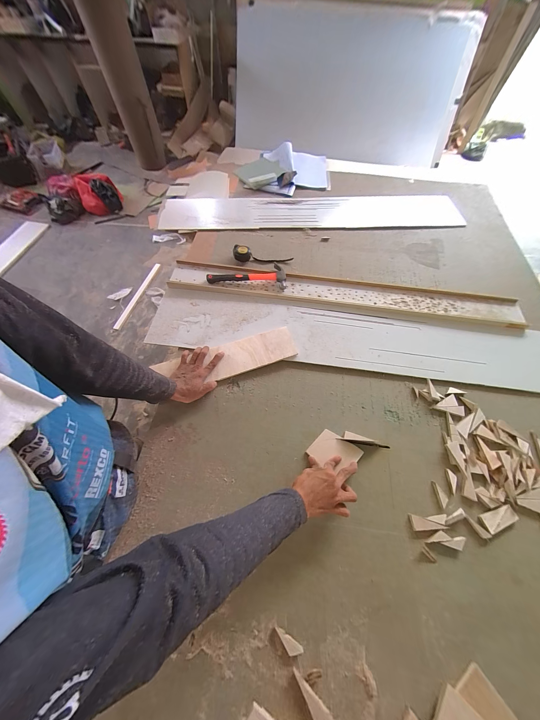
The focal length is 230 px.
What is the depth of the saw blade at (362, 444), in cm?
56.2
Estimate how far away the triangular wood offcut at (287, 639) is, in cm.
40.4
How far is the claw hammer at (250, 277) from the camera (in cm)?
78.2
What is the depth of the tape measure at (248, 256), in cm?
83.6
